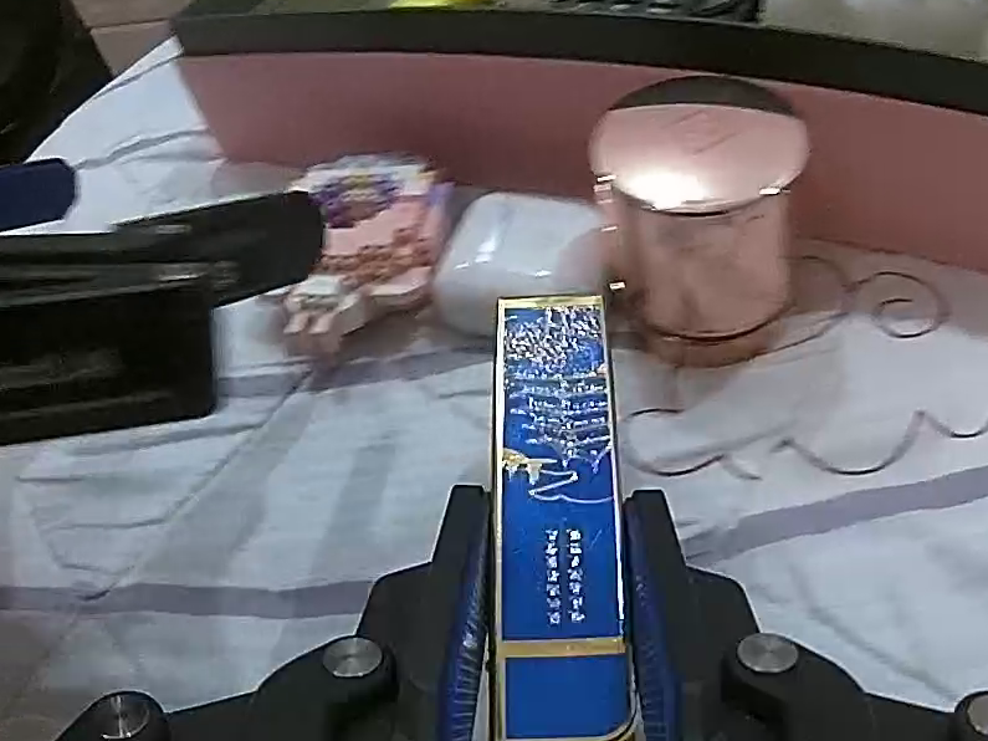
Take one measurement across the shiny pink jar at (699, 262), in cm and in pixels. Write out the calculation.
Actual span ≈ 6.5 cm
Edges: (699, 77), (699, 363)
Apparent span = 363 - 77 = 286 px
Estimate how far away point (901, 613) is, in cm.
12.9
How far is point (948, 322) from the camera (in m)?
0.170
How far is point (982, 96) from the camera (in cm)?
14.5
